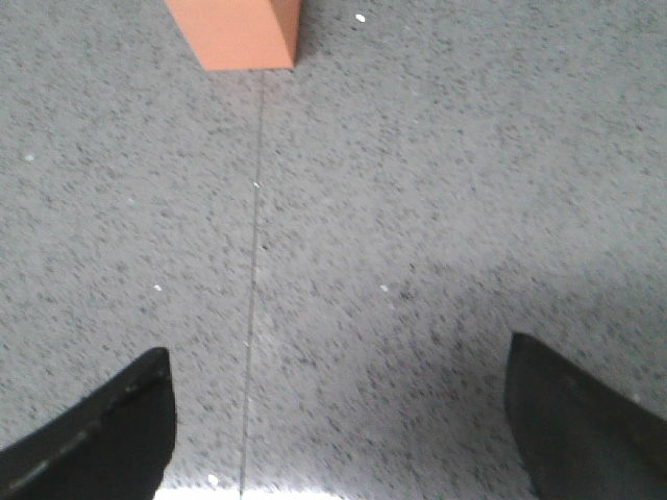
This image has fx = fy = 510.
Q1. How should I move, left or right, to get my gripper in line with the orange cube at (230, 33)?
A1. Left

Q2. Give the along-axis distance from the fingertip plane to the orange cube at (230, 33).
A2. 0.230 metres

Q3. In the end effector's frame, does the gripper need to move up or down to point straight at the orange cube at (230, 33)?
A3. Up

